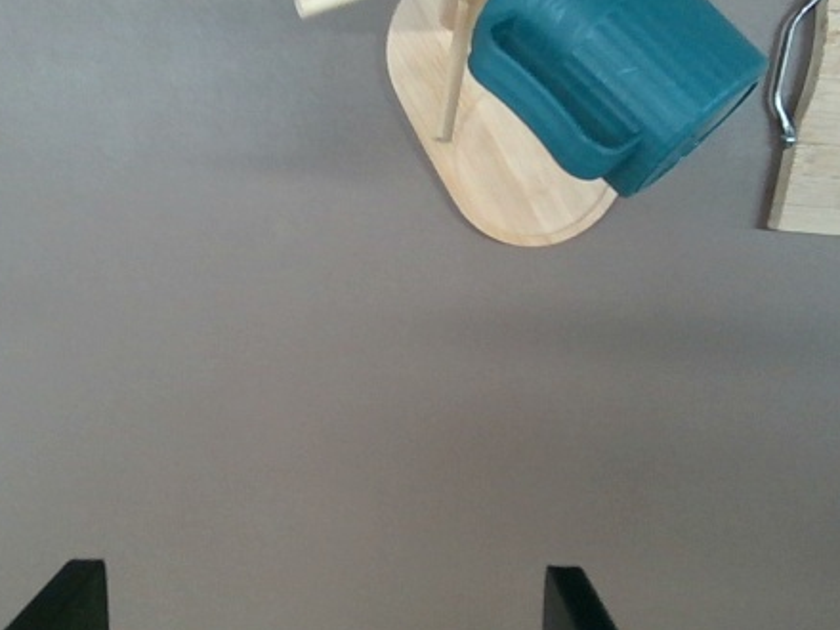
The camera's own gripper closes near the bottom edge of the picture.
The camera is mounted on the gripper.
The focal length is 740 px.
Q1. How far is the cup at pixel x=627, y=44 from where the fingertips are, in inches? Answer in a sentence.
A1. Distance from the claw tips to the cup at pixel x=627, y=44 is estimated at 9 inches.

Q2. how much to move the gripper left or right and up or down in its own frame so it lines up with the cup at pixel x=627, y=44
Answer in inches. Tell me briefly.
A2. Shift 4 inches to the right and 6 inches up.

